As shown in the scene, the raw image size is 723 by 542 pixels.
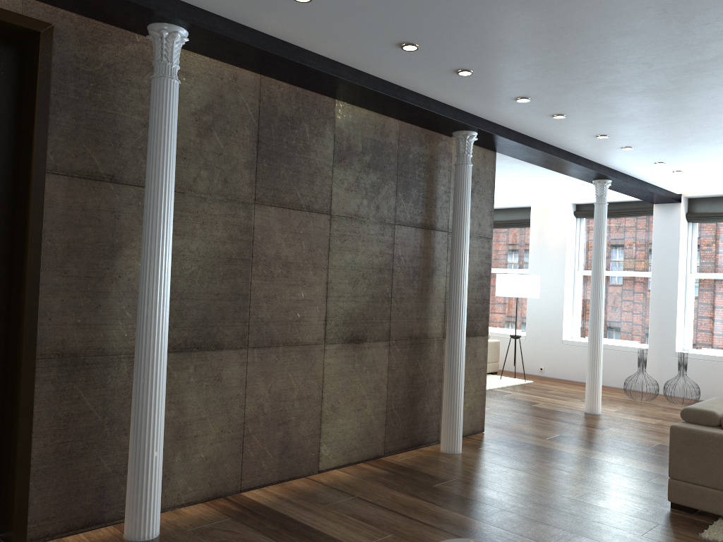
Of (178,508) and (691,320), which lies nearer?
(178,508)

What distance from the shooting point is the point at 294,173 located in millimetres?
4591

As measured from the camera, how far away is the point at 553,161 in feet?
22.3

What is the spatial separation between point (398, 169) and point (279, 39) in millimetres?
1802

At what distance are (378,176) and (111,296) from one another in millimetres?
2442

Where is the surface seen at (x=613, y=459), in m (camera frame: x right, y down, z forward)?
(2.27, 1.70, 5.64)

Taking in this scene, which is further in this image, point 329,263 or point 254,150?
point 329,263

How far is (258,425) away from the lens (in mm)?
4414

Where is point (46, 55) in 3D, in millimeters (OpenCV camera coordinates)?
(-1689, -1156, 3355)

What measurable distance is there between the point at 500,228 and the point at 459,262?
6497 millimetres

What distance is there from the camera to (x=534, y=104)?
199 inches

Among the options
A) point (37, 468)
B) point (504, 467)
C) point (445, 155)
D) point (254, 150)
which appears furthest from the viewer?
point (445, 155)

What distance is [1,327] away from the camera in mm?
3444

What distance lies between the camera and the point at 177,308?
3.94 metres

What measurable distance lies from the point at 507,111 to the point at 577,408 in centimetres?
437

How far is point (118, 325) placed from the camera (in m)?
3.68

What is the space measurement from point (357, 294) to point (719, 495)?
2.90m

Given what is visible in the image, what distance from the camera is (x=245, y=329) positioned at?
4314mm

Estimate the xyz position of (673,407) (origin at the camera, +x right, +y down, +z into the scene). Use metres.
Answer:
(4.20, 1.84, 8.41)

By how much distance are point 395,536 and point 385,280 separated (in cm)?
220

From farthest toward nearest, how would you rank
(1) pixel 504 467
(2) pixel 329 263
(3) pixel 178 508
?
1. (1) pixel 504 467
2. (2) pixel 329 263
3. (3) pixel 178 508

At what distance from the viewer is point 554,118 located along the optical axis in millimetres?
5472

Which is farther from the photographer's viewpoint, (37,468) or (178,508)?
(178,508)
